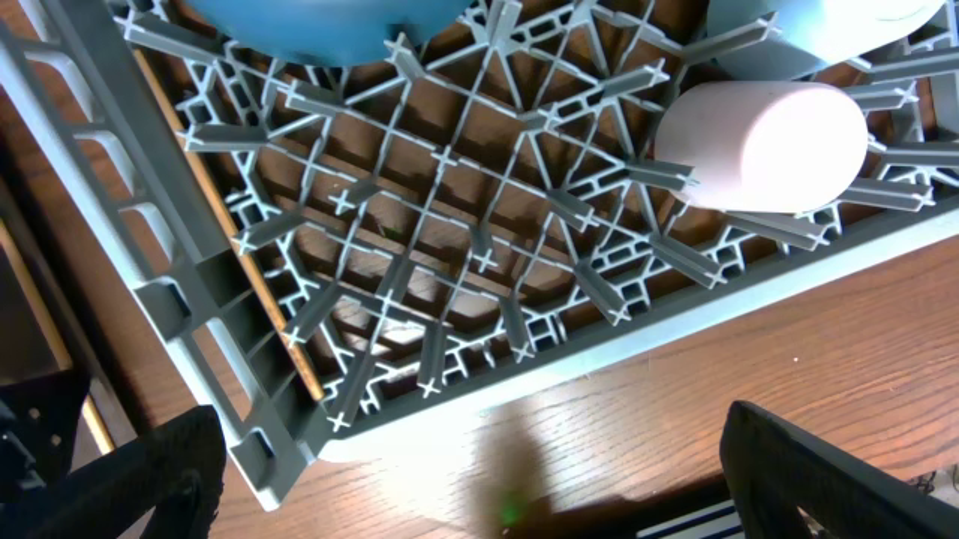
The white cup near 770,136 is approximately 6 centimeters in width.
